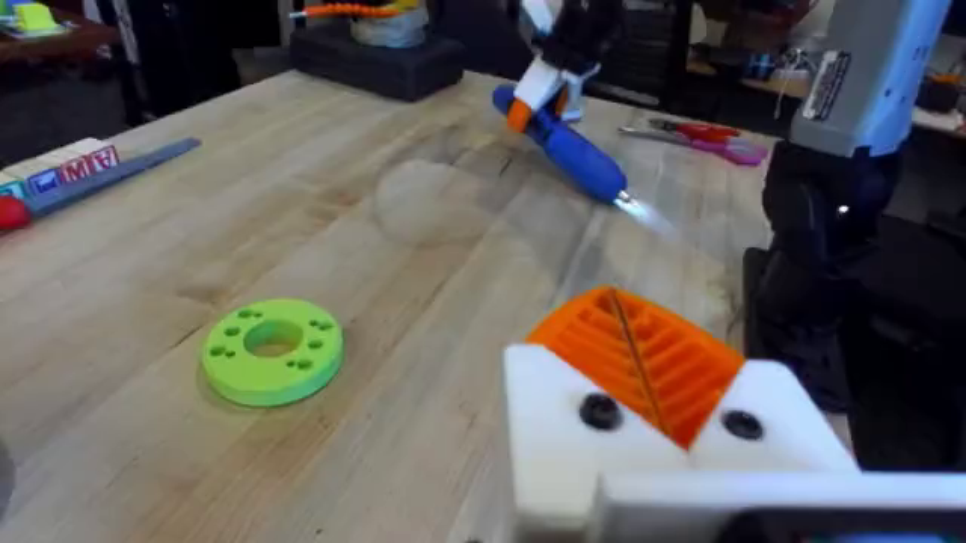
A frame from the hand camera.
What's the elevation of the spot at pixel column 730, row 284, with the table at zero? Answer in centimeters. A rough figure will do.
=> 0 centimetres
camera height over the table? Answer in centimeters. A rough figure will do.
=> 28 centimetres
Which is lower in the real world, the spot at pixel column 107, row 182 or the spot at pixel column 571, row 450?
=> The spot at pixel column 107, row 182
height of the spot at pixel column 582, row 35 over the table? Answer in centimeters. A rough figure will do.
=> 16 centimetres
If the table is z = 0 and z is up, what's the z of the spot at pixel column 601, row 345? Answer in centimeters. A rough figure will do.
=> 21 centimetres
